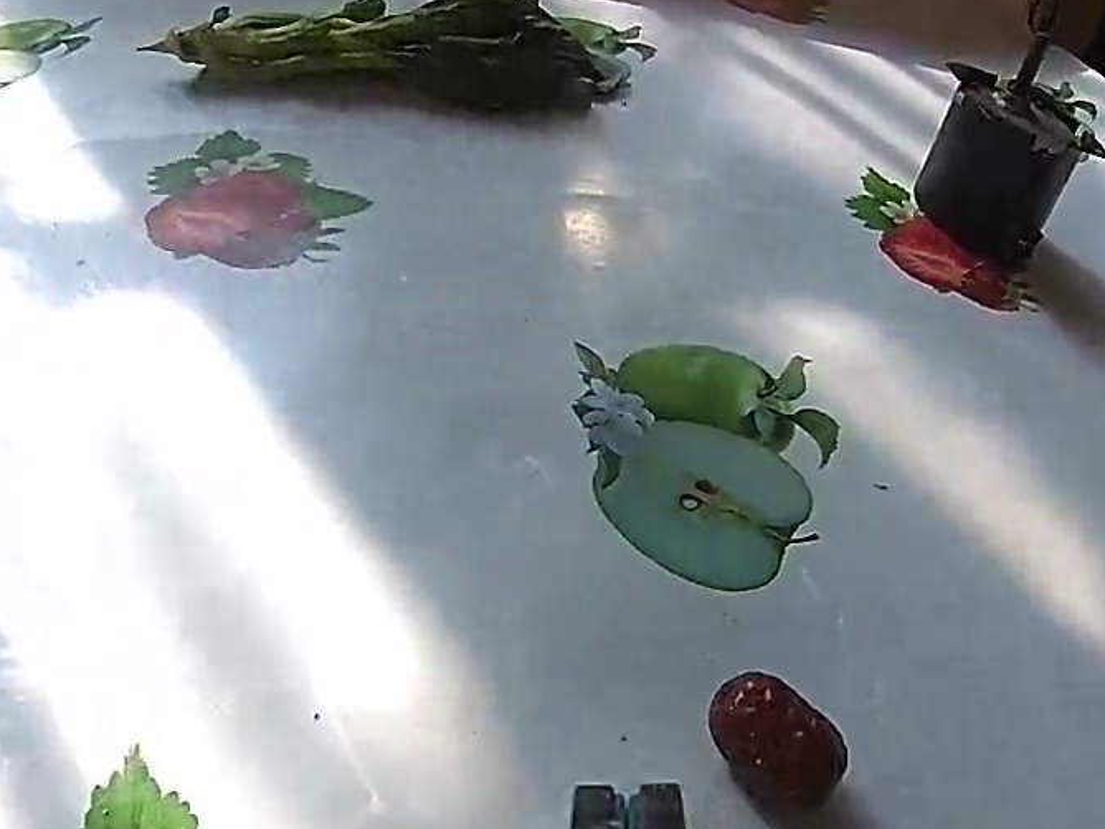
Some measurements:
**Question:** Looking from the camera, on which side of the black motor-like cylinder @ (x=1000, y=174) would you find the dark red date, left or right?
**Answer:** Left

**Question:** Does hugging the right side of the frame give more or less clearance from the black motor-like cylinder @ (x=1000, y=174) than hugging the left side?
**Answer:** Less

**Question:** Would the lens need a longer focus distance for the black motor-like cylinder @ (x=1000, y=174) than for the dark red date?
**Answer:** Yes

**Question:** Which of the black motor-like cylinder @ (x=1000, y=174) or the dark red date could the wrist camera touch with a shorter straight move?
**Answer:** The dark red date

